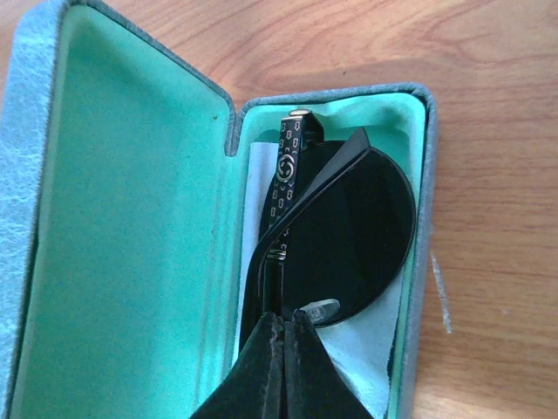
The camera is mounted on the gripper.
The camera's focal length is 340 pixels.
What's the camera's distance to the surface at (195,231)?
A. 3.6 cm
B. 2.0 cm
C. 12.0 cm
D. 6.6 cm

C

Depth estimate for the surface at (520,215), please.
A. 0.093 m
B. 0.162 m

A

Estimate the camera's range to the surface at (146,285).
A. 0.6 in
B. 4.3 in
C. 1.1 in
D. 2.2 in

B

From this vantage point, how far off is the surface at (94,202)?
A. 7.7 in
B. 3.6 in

B

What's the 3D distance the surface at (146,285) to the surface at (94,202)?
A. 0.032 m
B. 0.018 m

A

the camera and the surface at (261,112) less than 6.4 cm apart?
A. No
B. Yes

A

